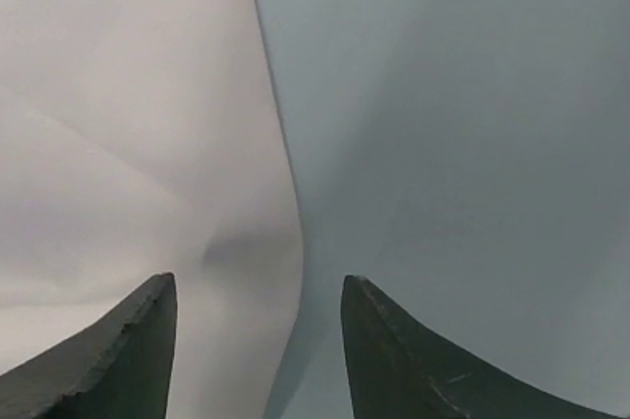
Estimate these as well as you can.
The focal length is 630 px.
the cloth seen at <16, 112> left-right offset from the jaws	left by 6.8cm
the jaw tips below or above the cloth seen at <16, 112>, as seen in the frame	below
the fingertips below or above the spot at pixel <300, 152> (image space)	below
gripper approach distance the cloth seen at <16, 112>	5.2cm
